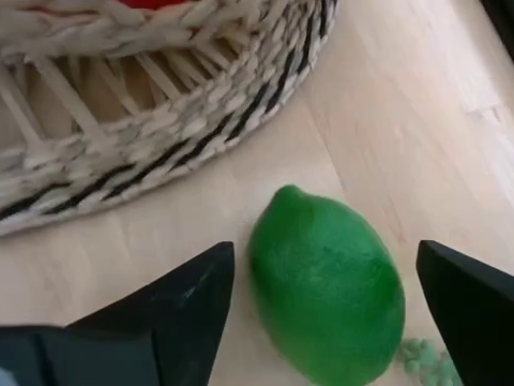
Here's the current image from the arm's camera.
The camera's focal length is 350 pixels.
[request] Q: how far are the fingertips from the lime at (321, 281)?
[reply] About 1.0 centimeters.
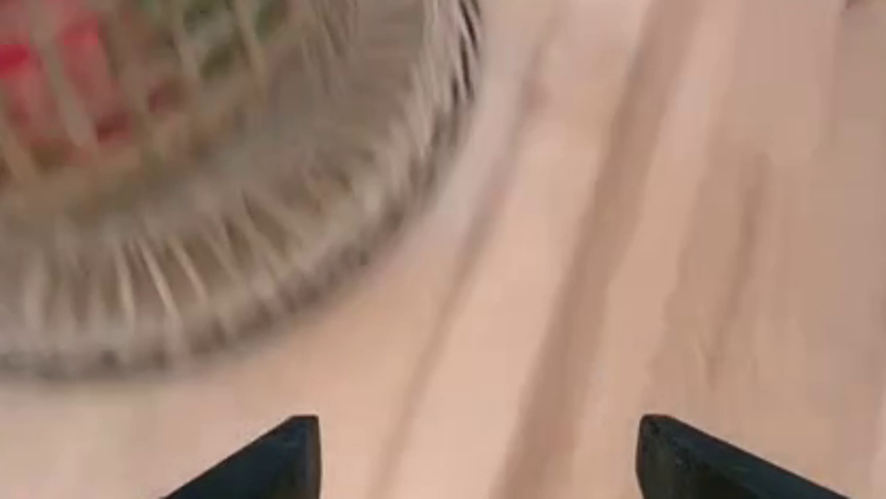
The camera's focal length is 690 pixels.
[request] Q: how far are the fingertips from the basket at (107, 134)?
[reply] About 19.7 centimeters.
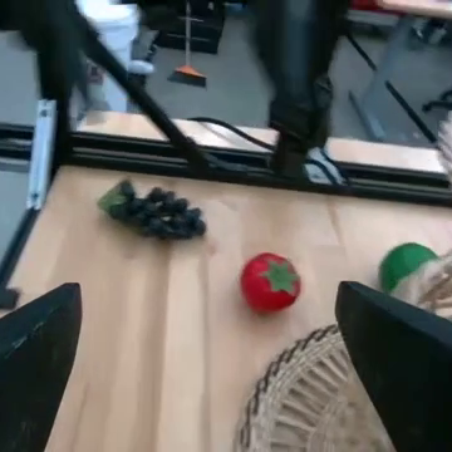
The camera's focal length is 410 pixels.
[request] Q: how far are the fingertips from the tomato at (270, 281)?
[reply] About 33.2 centimeters.
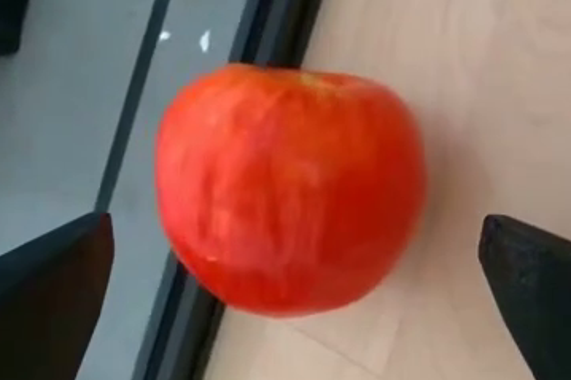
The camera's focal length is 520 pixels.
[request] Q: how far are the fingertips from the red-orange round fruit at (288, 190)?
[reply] About 1.2 centimeters.
